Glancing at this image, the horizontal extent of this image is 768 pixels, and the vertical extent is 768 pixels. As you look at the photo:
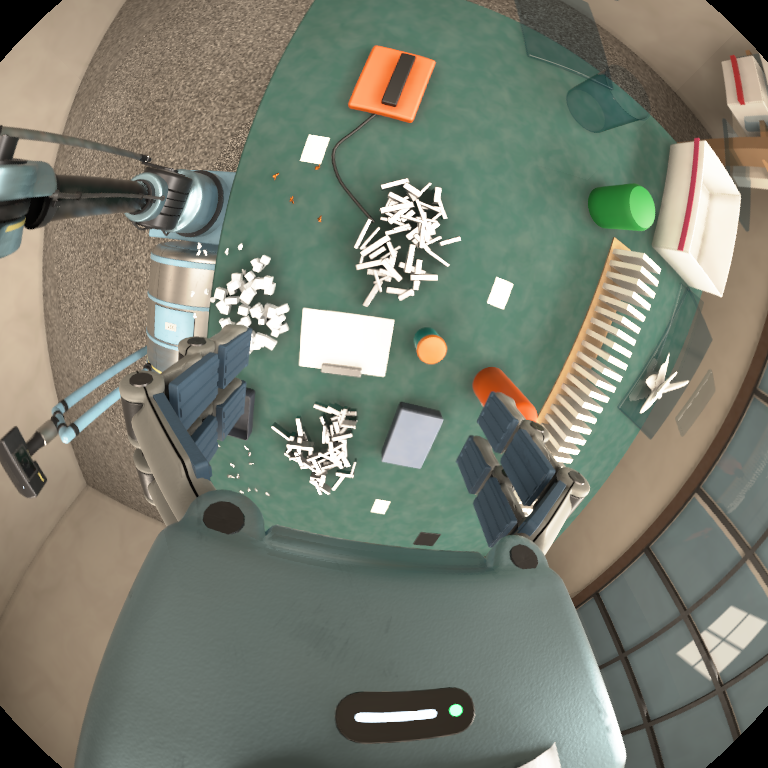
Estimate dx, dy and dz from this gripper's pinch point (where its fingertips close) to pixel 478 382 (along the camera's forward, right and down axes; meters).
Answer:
(0.599, 0.251, -0.013)

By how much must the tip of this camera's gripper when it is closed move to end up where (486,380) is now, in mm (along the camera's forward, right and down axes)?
(571, 264, -18)

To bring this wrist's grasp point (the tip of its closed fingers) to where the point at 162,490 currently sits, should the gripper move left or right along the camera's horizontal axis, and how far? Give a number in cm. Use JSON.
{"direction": "left", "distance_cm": 4.0}

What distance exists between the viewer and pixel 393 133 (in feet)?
1.671

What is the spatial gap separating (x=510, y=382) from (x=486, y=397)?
7.1 centimetres

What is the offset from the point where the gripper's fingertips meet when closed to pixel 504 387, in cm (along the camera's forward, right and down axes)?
(50.9, 28.7, -0.1)

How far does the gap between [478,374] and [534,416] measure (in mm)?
213

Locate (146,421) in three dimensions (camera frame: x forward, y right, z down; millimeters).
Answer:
(61, -62, 10)

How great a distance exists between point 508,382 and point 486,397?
2.58 inches

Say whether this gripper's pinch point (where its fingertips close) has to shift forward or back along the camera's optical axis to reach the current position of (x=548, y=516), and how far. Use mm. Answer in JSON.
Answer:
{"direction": "back", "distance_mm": 78}

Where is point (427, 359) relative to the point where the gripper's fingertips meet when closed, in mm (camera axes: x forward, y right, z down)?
(514, 106, -63)

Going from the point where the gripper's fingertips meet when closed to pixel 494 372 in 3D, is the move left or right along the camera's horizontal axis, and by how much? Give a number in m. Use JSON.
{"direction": "right", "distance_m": 0.290}

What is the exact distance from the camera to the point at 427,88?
0.452 metres

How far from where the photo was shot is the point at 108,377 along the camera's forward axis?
696mm

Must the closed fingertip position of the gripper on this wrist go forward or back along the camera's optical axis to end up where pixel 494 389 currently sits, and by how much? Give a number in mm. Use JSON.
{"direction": "forward", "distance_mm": 523}

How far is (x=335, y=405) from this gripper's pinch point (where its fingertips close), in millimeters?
639

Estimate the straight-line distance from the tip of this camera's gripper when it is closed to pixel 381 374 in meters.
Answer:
0.615

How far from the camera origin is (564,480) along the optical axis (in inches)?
3.51

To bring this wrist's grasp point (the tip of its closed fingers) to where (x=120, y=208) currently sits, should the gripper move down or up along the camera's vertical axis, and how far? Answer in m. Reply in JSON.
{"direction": "up", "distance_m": 0.315}

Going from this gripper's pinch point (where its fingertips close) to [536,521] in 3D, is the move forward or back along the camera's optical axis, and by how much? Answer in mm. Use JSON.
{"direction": "back", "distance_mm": 80}
